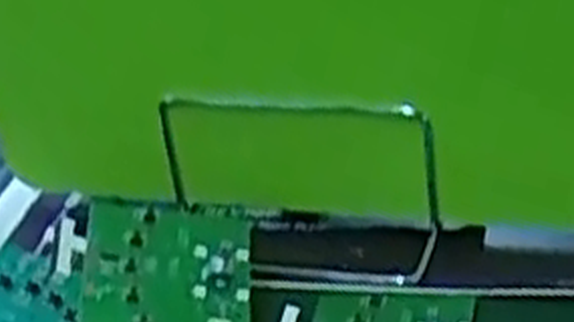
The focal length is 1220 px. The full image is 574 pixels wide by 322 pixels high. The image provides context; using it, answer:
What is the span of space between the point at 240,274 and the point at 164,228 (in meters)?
0.05

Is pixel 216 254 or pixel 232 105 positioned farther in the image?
pixel 232 105

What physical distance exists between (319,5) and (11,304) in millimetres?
244

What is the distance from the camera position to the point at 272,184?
0.72m

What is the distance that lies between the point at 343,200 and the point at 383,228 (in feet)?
0.12

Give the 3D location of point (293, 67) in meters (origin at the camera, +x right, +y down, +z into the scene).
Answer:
(0.003, -0.045, 0.598)

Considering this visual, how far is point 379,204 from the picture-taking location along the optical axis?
712mm

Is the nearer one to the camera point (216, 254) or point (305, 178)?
point (216, 254)

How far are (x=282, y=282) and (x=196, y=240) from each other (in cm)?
5.7

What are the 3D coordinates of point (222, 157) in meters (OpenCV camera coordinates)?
(-0.038, -0.002, 0.721)

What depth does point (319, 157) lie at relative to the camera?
68.7 cm

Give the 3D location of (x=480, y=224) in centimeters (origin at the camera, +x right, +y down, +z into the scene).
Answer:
(10.8, 3.5, 68.0)

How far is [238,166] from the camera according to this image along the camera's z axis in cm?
72.1

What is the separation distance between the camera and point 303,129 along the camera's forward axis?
2.218 ft

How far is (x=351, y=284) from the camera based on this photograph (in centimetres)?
64.3

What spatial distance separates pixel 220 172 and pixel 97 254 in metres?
0.13

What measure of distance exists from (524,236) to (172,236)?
0.632 ft

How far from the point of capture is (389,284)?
63.7 centimetres

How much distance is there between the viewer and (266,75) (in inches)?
24.19

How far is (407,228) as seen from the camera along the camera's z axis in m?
0.70
